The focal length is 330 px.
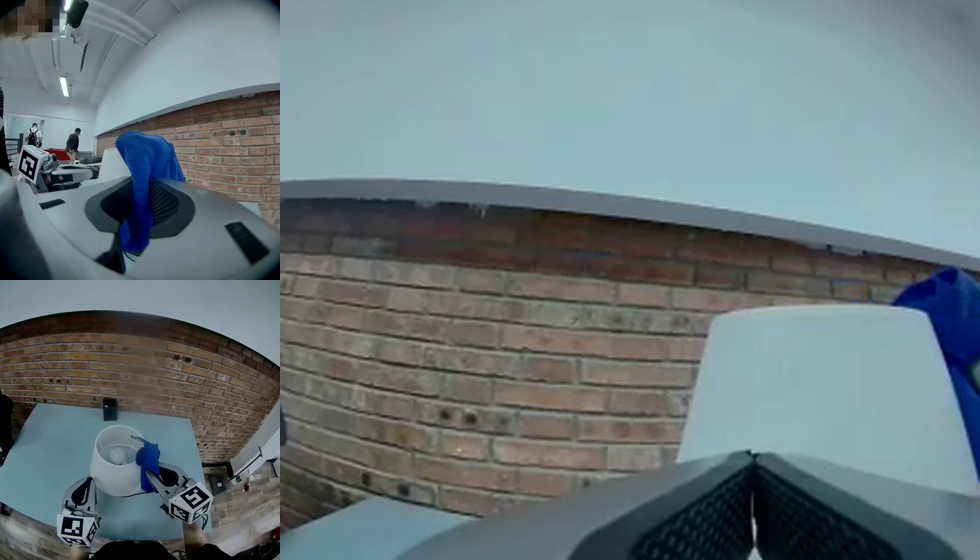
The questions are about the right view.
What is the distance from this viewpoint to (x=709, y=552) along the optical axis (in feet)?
0.26

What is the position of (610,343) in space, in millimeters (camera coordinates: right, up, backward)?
(-46, -137, -753)

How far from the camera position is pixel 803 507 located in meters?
0.07

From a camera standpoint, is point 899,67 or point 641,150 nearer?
point 641,150

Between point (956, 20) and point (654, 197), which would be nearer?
point (654, 197)

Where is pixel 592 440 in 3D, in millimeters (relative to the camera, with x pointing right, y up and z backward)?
(-93, -336, -698)

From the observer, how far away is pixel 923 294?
159 millimetres

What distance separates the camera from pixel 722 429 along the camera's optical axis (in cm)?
15.1

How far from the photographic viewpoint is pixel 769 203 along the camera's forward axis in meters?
0.69

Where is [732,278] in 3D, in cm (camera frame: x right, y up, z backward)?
(24.1, 0.3, -78.2)

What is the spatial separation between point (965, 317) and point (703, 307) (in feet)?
2.08

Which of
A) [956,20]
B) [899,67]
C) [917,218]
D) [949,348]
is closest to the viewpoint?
[949,348]

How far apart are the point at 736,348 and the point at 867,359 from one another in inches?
2.54

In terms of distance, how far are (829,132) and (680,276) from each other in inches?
22.36

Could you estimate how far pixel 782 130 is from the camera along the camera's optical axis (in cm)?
74.8

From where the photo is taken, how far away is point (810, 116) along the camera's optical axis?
2.506 ft

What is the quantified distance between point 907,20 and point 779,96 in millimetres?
1124

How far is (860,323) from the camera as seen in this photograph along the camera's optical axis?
125 millimetres

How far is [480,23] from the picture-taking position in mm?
873

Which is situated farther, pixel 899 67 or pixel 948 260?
pixel 899 67

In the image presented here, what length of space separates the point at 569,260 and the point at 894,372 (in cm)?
74.4

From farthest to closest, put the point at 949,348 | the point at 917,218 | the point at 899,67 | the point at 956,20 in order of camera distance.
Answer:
1. the point at 956,20
2. the point at 899,67
3. the point at 917,218
4. the point at 949,348

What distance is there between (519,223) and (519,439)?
481 millimetres
